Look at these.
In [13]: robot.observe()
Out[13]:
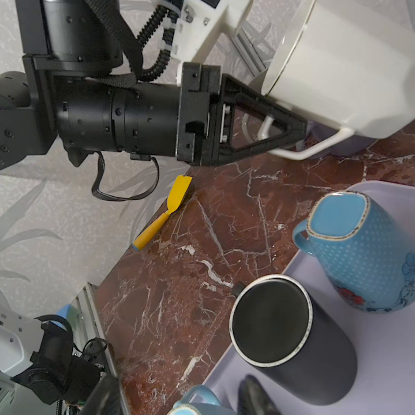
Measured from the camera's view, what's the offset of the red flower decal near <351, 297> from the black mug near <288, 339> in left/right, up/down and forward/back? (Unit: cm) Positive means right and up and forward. 8.0, 2.0, 4.9
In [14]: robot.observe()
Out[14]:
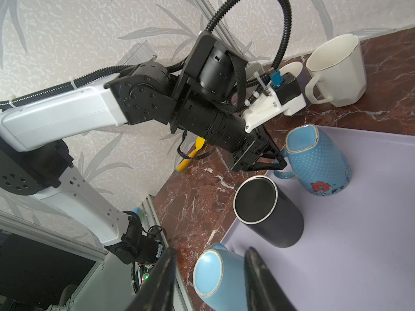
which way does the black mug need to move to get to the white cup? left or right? right
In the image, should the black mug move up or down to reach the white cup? up
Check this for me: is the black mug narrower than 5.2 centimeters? No.
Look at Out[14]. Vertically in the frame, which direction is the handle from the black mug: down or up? up
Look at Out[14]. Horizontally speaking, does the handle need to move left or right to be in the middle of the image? left
